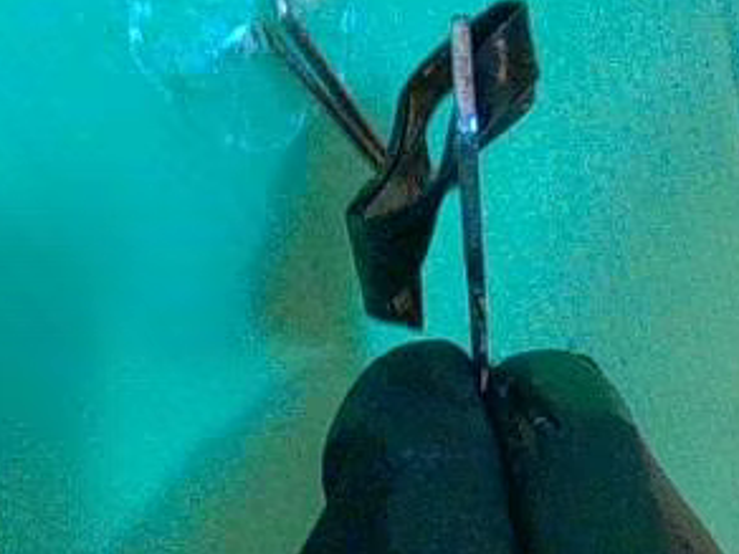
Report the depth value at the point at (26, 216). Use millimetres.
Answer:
Looks like 96 millimetres.
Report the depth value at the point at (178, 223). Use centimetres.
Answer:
Its depth is about 10.6 centimetres.
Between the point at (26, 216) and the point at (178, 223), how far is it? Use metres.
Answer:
Somewhere around 0.016 metres.
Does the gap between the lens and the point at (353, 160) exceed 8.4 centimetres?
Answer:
yes
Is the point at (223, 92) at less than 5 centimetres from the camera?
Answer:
no
